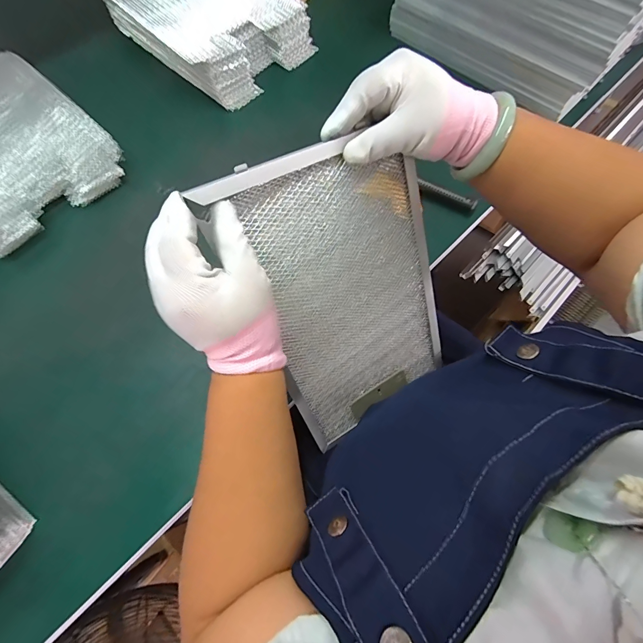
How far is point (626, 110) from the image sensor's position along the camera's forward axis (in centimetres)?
76.3

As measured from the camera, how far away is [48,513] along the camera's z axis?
38.3cm

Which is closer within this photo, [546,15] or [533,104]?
[546,15]

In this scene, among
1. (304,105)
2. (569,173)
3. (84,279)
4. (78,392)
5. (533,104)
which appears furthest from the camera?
(304,105)

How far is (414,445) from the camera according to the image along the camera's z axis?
0.242m

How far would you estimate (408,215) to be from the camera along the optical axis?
357mm

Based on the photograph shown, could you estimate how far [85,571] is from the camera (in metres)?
0.364

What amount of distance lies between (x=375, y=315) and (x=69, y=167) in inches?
18.46

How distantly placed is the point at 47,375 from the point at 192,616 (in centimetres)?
36.4

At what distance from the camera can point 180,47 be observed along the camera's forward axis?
526 millimetres

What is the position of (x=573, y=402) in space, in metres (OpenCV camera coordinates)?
(0.147, 0.047, 0.206)

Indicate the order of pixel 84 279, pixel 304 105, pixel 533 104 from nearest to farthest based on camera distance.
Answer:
1. pixel 84 279
2. pixel 533 104
3. pixel 304 105

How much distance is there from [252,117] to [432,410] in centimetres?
56.7

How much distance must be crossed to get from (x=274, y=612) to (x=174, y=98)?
2.326ft

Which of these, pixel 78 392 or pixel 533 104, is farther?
pixel 533 104

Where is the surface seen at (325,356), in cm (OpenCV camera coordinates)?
(0.4, 3.9, 39.4)

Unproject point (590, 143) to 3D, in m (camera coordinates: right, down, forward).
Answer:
(0.214, -0.141, 0.280)

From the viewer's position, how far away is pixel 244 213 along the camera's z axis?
0.910 feet

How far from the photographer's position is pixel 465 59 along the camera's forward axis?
0.577 metres

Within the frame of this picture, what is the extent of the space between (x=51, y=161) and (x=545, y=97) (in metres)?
0.724

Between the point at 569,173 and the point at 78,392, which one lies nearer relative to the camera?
the point at 569,173

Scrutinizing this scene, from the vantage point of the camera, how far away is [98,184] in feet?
1.688

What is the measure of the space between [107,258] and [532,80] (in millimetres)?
681
